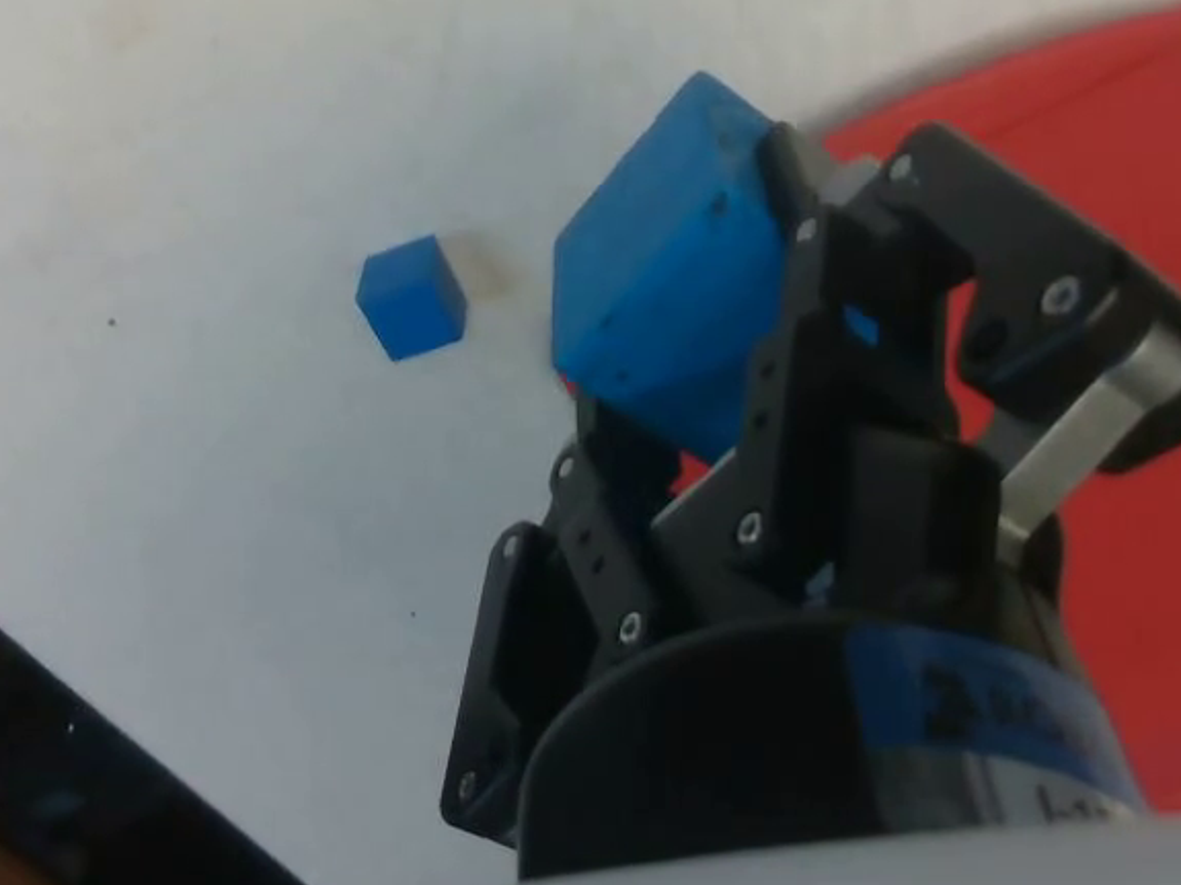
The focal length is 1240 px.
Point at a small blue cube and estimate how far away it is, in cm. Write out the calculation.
Location: (411, 298)
Endpoints: (392, 249), (428, 350)
Size in pixels = sqrt((428 - 392)^2 + (350 - 249)^2) = 107 px
Physical size: about 3.9 cm
Depth = focal length * physical size / size in pixels = 1240 * 3.9 / 107 = 45.2 cm
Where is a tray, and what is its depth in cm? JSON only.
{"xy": [1091, 150], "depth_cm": 41.1}
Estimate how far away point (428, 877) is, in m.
0.694
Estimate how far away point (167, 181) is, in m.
0.443
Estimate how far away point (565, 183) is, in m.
0.433
